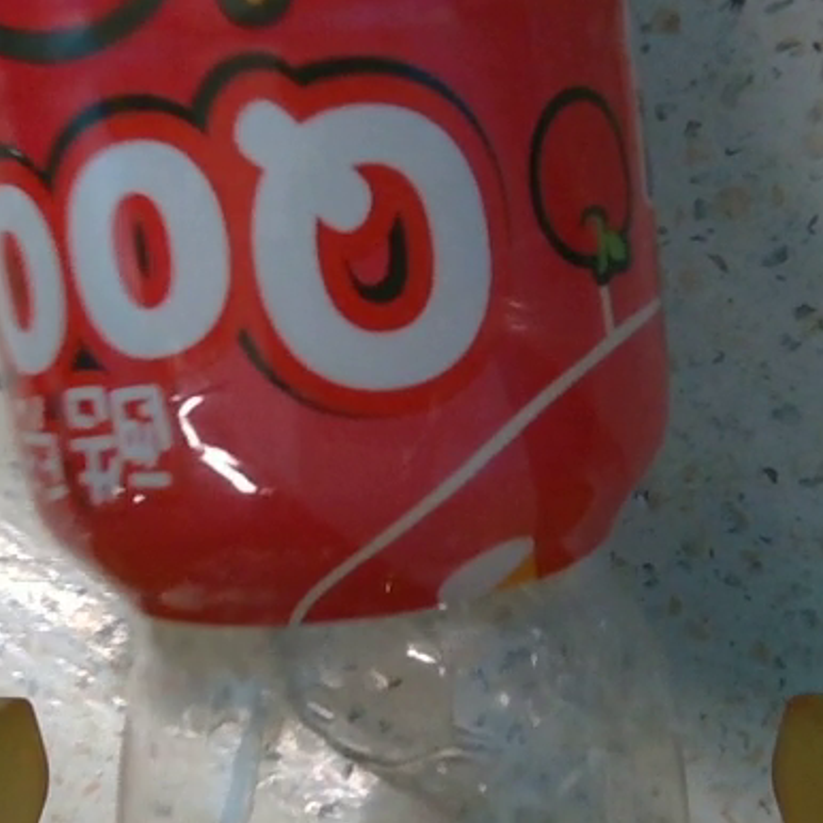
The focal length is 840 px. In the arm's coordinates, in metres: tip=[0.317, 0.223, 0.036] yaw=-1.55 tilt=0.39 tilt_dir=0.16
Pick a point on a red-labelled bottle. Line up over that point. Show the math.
Red-labelled bottle: at (305, 273)
Going straight down, the gripper lands at: (417, 662)
Gap right in the image ≈ -0.004 m
Gap up in the image ≈ 0.047 m
Image right, in the arm's axes = (cos(yaw), sin(yaw)) = (cos(-1.55), sin(-1.55)) = (0.021, -1.000)
Image up, in the arm's axes = (-sin(yaw), cos(yaw)) = (1.000, 0.021)
Move = gap right × image right + gap up × image up = -0.004 × (0.021, -1.000) + 0.047 × (1.000, 0.021) = (0.047, 0.005) m
Target = tip + move = (0.317, 0.223) + (0.047, 0.005) = (0.364, 0.228) m
Distance to move = √(0.047² + 0.005²) = 0.047 m
Lined up already (within 0.02 m)? 0.047 ≥ 0.02, so no
